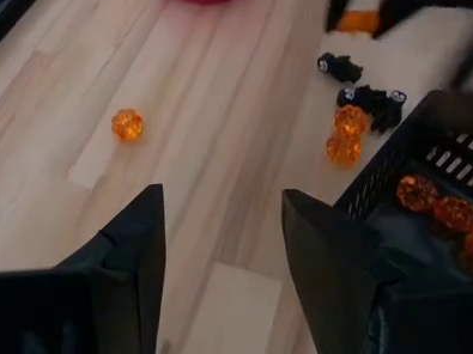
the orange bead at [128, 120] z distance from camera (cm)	27.9
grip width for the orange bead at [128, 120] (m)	0.022
